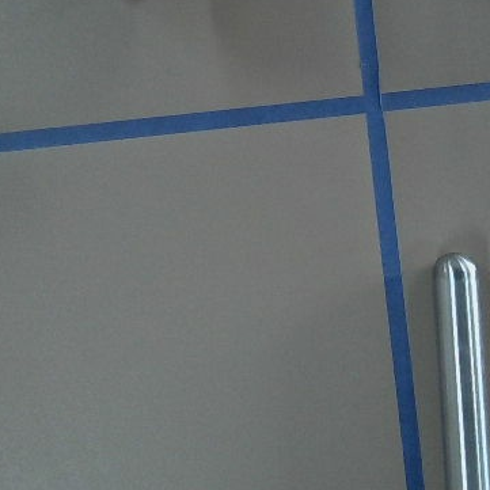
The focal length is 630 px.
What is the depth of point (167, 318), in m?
0.331
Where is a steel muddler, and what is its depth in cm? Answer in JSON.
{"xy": [464, 392], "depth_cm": 33.1}
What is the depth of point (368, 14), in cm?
33.6
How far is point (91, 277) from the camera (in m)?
0.329
